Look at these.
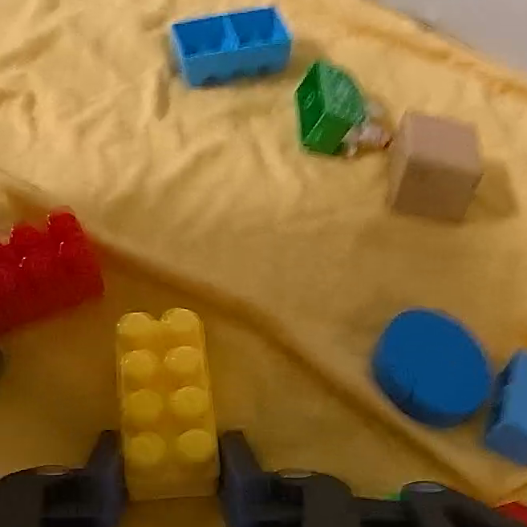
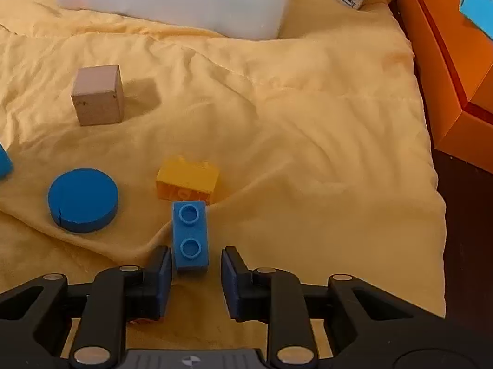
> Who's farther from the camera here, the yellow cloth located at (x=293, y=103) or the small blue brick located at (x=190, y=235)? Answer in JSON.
{"estimate": "yellow cloth"}
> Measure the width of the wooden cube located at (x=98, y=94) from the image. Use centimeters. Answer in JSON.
{"estimate_cm": 3.3}
